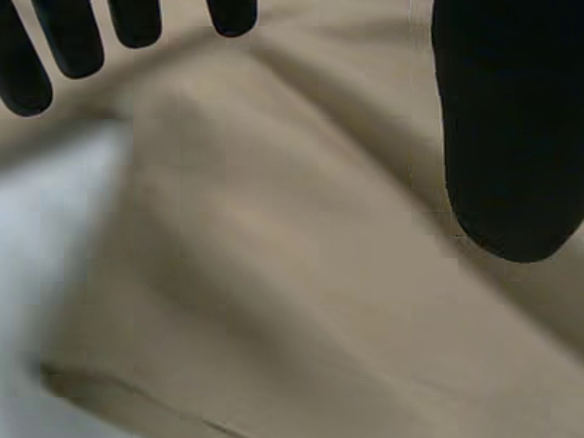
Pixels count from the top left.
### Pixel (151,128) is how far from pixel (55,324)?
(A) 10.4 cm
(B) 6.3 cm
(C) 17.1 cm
A

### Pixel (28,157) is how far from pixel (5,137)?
2.3 cm

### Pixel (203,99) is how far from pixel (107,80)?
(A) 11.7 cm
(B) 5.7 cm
B

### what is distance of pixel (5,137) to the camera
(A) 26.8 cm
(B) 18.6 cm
A

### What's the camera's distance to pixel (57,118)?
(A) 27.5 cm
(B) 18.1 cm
A

